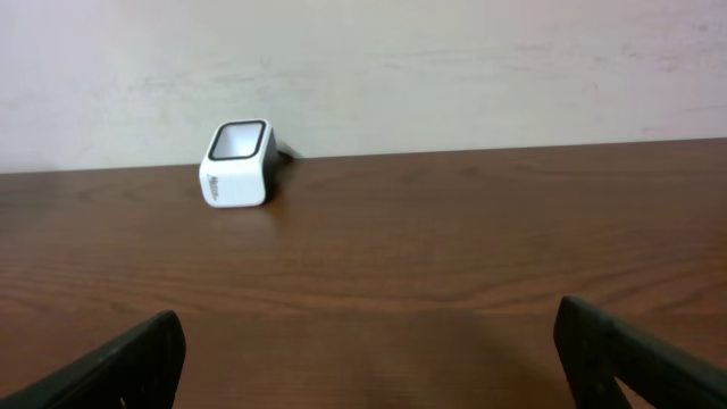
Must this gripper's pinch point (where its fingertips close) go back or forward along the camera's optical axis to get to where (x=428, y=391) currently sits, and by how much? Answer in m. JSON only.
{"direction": "forward", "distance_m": 0.162}

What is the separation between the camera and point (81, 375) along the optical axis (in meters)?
0.07

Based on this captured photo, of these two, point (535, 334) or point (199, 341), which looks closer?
point (535, 334)

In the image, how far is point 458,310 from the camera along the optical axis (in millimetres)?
316

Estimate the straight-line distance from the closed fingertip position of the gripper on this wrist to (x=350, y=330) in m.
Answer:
0.23

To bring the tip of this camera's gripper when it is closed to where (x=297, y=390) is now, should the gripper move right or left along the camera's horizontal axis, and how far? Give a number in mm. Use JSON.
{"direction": "left", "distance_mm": 46}

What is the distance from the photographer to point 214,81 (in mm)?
573

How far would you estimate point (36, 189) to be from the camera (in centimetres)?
62.2

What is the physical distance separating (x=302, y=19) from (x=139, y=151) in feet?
1.24

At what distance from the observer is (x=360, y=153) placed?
60.9 cm

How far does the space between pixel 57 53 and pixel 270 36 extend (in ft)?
1.16

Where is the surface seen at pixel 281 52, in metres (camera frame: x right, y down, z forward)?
(-0.116, -0.221, 0.540)

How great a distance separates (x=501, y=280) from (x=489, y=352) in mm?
84

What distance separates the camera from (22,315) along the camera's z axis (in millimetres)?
358

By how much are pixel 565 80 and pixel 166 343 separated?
582mm

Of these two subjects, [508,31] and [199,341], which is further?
[508,31]

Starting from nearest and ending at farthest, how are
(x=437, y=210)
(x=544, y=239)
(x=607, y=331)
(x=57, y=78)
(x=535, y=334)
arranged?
(x=607, y=331), (x=535, y=334), (x=544, y=239), (x=437, y=210), (x=57, y=78)

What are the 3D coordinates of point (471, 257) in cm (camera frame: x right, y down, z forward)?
(11.3, 5.5, 37.2)

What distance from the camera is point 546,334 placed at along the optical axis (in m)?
0.29

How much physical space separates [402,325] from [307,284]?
0.10 meters

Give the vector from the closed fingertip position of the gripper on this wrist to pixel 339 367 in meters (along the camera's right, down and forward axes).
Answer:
(-0.016, 0.090, 0.184)

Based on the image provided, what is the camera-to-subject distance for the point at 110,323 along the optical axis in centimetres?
33.8

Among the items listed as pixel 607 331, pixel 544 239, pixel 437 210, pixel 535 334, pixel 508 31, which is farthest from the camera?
pixel 508 31

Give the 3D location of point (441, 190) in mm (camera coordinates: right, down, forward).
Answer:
(108, -17, 493)

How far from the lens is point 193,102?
59.4 centimetres

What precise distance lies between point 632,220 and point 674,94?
0.25 metres

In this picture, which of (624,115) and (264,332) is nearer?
(264,332)
